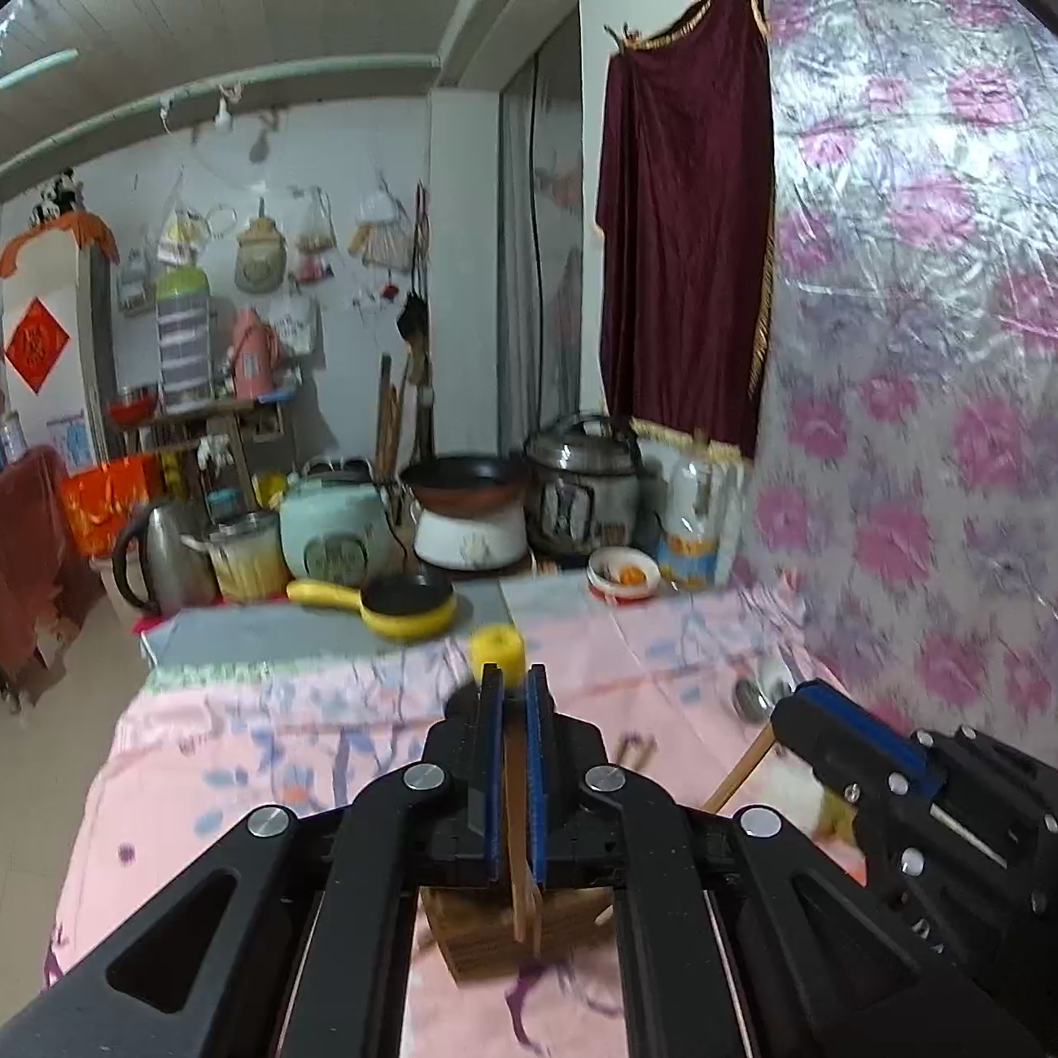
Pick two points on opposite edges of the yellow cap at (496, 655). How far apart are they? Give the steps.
Real size ≈ 3.3 cm
Edges: (469, 655), (525, 655)
Apparent size = 525 - 469 = 56 px
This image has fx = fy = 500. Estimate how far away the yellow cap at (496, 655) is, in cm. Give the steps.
Distance = focal length × real size / apparent size = 500 × 3.3 / 56 = 29.5 cm
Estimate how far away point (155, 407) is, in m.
1.606
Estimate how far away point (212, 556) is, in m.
0.837
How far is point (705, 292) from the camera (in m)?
0.762
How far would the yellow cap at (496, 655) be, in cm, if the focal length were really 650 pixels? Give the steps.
Distance = focal length × real size / apparent size = 650 × 3.3 / 56 = 38.3 cm
